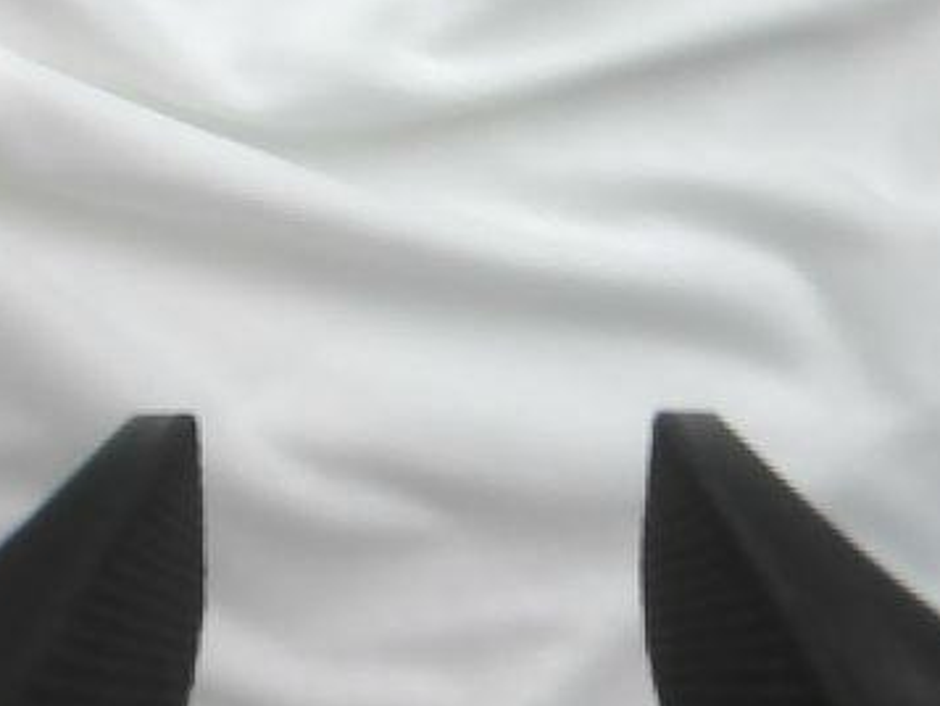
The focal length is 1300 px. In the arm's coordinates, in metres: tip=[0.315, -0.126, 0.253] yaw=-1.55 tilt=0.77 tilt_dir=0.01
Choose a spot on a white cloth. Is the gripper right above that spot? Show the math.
White cloth: pixel (459, 201)
Spot straight below the gripper: (430, 629)
Error right in the image ≈ 0.011 m
Error up in the image ≈ 0.100 m
Image right, in the arm's axes = (cos(yaw), sin(yaw)) = (cos(-1.55), sin(-1.55)) = (0.021, -1.000)
Image up, in the arm's axes = (-sin(yaw), cos(yaw)) = (1.000, 0.021)
Move = error right × image right + error up × image up = 0.011 × (0.021, -1.000) + 0.100 × (1.000, 0.021) = (0.100, -0.009) m
Target = tip + move = (0.315, -0.126) + (0.100, -0.009) = (0.415, -0.135) m
Distance to move = √(0.100² + (-0.009)²) = 0.100 m
Lined up (within 0.02 m)? 0.100 ≥ 0.02, so no
